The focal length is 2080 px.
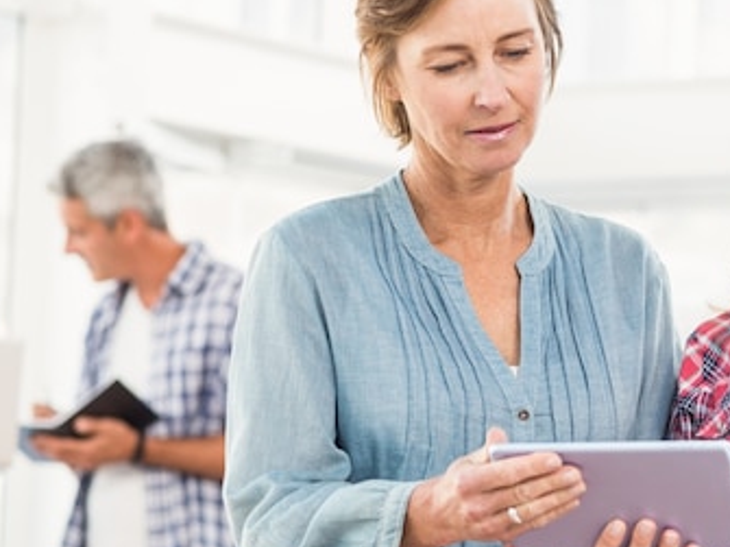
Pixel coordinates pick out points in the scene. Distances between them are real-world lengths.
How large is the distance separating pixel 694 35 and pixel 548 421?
581cm

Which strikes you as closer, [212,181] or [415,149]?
[415,149]

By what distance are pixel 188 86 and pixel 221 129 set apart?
7.5 inches

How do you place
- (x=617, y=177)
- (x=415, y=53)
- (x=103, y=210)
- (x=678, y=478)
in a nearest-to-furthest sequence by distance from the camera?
(x=678, y=478) < (x=415, y=53) < (x=103, y=210) < (x=617, y=177)

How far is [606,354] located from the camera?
7.58ft

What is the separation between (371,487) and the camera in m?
2.11

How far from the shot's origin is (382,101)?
2.38m

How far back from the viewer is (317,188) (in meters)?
7.14

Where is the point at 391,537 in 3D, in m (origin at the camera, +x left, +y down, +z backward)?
(-0.03, 0.26, -2.07)

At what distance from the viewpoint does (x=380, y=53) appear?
2.34m

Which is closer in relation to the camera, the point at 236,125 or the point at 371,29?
the point at 371,29

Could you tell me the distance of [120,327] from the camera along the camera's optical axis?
467 centimetres

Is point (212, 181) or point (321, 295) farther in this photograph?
point (212, 181)

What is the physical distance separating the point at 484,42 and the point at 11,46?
423 centimetres

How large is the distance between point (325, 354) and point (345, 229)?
16cm

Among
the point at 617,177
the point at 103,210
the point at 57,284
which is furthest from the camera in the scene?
the point at 617,177

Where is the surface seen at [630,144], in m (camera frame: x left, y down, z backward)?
(-0.95, -0.46, -7.44)

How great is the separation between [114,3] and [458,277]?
4.08 m

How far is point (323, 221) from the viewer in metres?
2.33

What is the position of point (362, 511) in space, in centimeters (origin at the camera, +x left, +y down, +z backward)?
(0, 24, -210)

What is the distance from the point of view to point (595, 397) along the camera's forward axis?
7.45 feet

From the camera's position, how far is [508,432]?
7.25ft

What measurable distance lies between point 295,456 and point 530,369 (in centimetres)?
27
